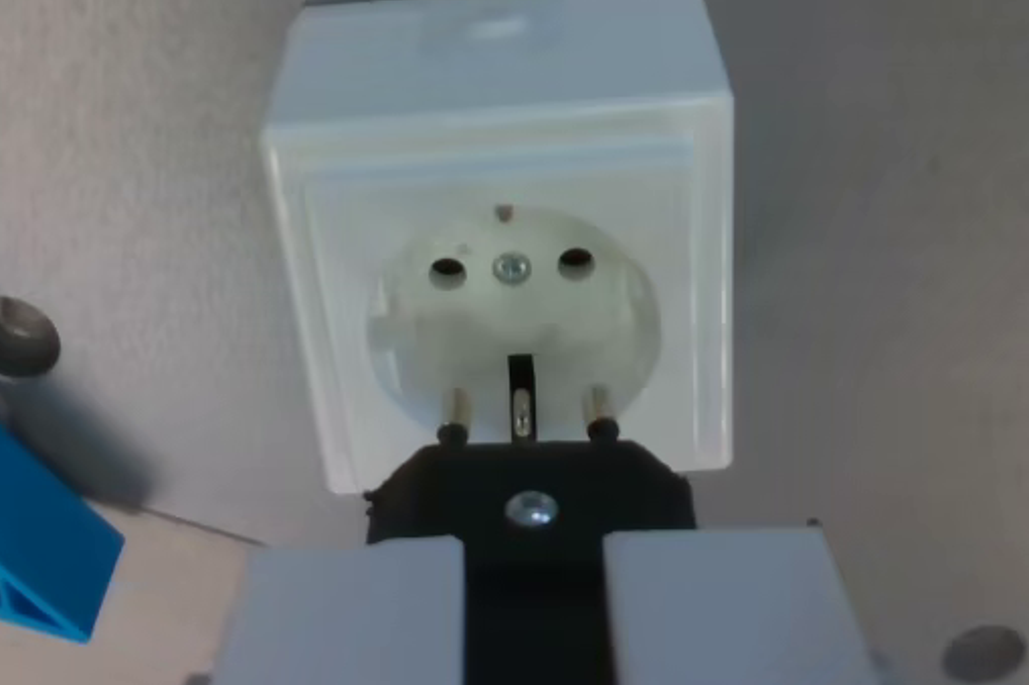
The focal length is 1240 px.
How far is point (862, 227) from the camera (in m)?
0.215
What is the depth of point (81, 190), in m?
0.215
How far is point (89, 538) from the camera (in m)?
0.235
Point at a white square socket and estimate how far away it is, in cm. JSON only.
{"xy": [502, 166], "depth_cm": 15.7}
